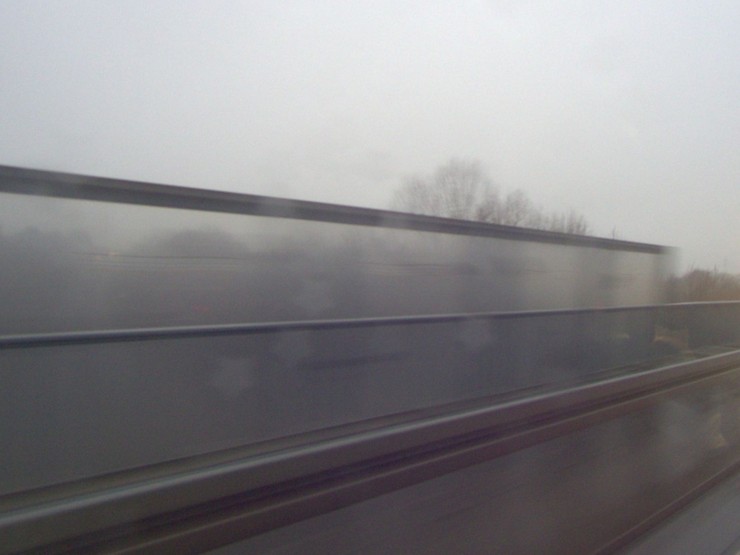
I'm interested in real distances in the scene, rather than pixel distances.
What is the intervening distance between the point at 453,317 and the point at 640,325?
366cm

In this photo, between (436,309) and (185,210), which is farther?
(436,309)

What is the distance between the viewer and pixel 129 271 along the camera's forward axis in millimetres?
3236

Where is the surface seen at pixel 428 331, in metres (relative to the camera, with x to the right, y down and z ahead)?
(0.48, 0.42, 4.31)

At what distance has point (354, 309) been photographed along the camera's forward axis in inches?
163

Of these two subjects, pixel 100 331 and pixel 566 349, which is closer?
pixel 100 331

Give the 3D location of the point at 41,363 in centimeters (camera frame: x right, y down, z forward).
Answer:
(-167, 42, 285)

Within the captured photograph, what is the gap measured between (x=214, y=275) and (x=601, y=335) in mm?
4738

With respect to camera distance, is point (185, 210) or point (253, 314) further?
point (253, 314)

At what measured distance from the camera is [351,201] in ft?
13.6

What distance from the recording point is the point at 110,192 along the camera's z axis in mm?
3128

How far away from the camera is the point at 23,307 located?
2905 millimetres

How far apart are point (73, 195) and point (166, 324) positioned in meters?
0.84

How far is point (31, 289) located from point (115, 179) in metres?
0.71

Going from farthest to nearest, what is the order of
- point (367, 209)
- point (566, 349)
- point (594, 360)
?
point (594, 360) → point (566, 349) → point (367, 209)

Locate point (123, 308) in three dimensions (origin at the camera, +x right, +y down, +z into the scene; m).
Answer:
(-1.41, 0.17, 3.19)

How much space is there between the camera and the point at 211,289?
351 centimetres

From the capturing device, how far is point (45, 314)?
2.95m

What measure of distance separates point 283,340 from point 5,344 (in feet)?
5.09

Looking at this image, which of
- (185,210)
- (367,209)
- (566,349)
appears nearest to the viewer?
(185,210)

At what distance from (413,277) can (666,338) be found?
5.04 metres

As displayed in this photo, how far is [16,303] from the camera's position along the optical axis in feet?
9.54

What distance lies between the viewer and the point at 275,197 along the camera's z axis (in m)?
3.79
